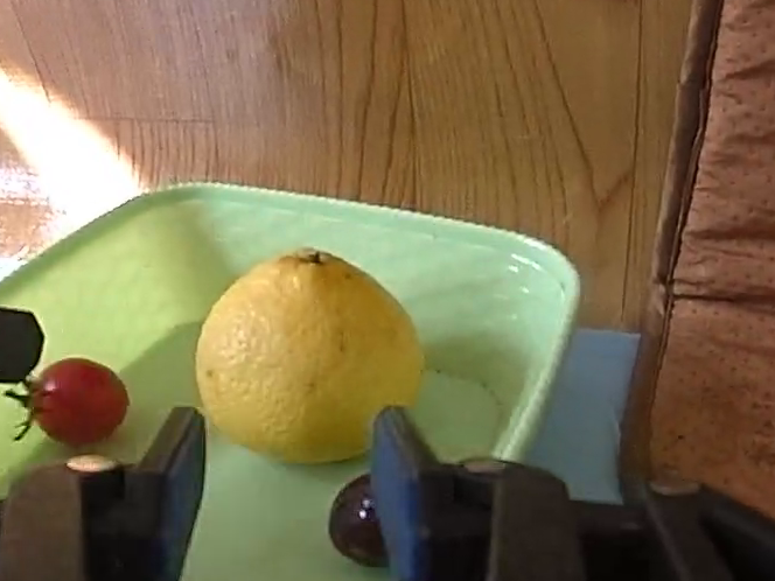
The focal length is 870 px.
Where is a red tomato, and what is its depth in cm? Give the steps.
Position in the image: (74, 398)
Opposite edges: (27, 412), (126, 392)
Apparent size = √((126 − 27)² + (412 − 392)²) = 101 px
Real size ≈ 3.2 cm
Distance from the camera = focal length × real size / apparent size = 870 × 3.2 / 101 = 27.6 cm
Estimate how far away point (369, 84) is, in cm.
33.8
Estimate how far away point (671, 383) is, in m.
0.266
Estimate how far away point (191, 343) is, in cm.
31.8
